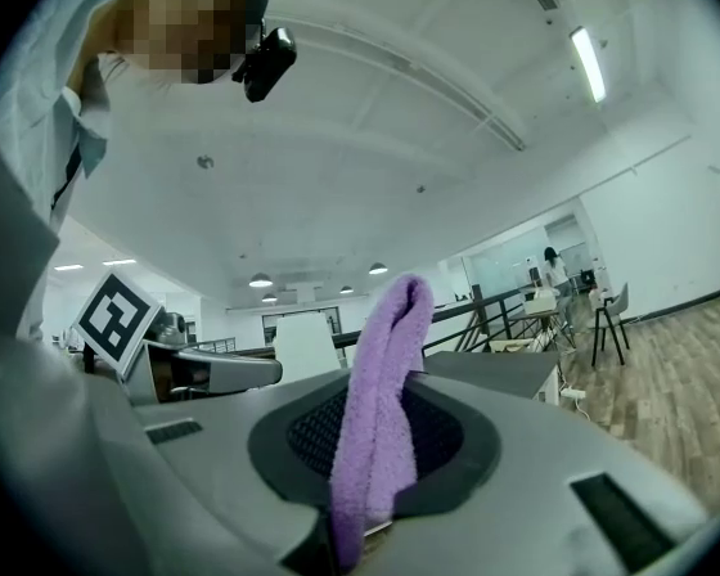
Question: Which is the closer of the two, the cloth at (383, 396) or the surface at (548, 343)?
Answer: The nearer one is the cloth at (383, 396).

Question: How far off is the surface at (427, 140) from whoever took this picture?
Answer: That's 2.40m.

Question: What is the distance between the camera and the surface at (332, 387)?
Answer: Looks like 0.08m.

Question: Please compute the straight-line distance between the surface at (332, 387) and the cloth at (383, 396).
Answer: 0.02m

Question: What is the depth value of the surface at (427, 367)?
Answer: Its depth is about 1.04m.

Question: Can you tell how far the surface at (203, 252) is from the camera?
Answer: Roughly 3.66m from the viewpoint.

